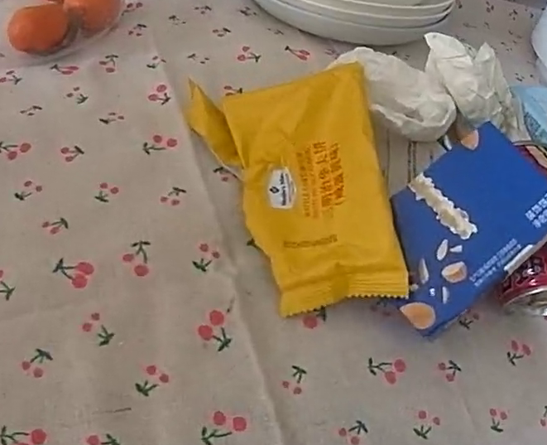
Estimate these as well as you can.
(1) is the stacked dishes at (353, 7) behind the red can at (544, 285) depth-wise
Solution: yes
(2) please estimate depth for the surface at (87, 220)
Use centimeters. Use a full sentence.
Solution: Measured from the camera, the surface at (87, 220) is 22.5 cm away.
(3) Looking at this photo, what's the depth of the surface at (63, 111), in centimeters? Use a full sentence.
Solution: The z-distance from the camera to the surface at (63, 111) is 26.5 cm.
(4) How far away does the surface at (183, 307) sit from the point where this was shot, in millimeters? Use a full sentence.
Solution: The surface at (183, 307) is at a depth of 208 mm.
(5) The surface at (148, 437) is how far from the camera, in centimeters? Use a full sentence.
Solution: Looking through the camera, the surface at (148, 437) is about 17.2 cm away.
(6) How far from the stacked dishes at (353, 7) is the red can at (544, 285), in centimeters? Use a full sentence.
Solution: The Euclidean distance from the red can at (544, 285) to the stacked dishes at (353, 7) measures 21.4 cm.
